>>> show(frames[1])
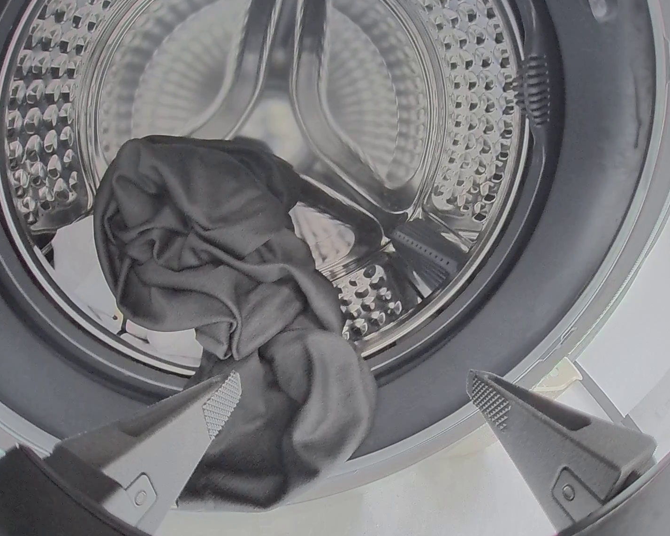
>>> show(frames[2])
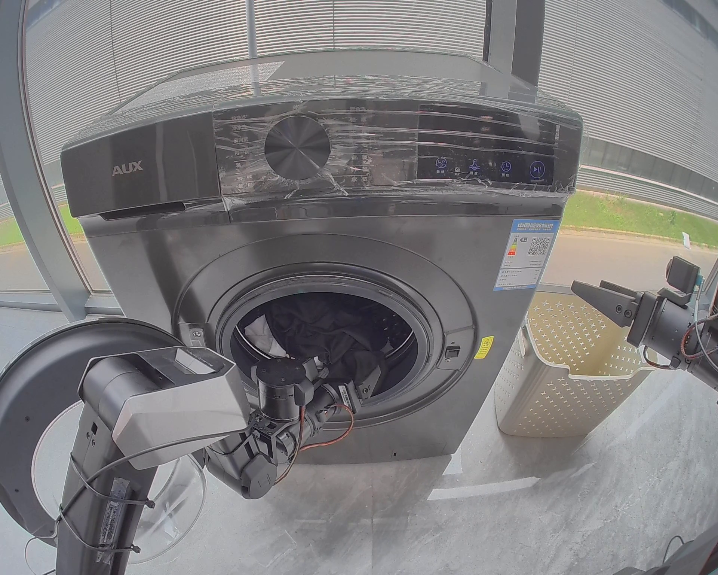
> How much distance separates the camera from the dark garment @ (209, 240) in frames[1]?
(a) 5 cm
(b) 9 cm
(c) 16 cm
(c) 16 cm
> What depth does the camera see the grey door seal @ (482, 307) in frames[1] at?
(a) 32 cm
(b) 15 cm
(b) 15 cm
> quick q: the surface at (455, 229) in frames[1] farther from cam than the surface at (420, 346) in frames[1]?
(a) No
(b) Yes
(b) Yes
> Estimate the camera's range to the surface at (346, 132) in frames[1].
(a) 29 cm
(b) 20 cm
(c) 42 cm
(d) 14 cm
(a) 29 cm
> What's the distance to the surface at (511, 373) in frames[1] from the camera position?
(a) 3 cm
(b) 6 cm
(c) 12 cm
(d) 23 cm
(c) 12 cm
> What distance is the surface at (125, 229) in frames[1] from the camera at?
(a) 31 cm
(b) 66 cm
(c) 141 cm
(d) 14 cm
(d) 14 cm
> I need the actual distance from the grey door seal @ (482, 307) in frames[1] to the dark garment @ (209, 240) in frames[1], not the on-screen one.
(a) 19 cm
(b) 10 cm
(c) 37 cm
(a) 19 cm
